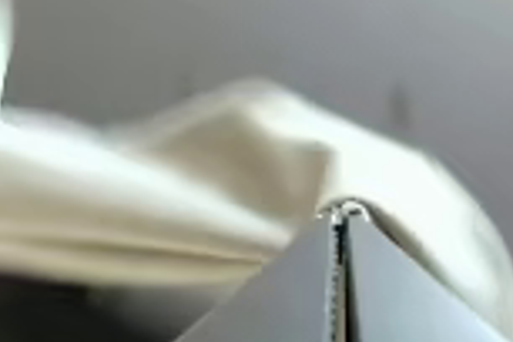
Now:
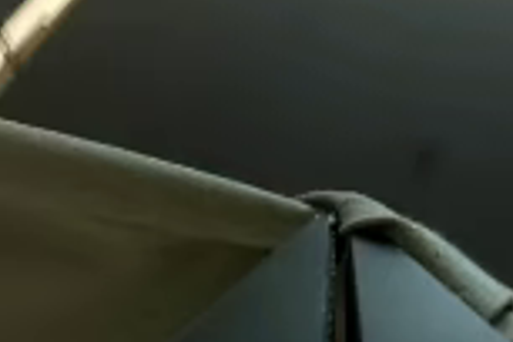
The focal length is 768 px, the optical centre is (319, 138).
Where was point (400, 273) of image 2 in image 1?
on the gripper
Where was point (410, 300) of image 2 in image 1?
on the gripper
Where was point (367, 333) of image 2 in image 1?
on the gripper
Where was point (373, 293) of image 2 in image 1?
on the gripper
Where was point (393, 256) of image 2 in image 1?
on the gripper
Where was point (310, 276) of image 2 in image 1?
on the gripper
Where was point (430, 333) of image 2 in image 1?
on the gripper
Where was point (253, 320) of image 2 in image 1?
on the gripper
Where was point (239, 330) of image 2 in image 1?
on the gripper
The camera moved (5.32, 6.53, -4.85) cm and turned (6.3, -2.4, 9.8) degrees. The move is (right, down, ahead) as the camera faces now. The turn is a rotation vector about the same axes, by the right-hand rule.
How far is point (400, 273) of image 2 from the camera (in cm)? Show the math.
Same point in image 1: it moves with the camera, so can't triangulate
Depth by eye ≈ 13.1 cm
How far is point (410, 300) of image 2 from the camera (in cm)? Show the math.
Same point in image 1: it moves with the camera, so can't triangulate
Depth by eye ≈ 12.1 cm
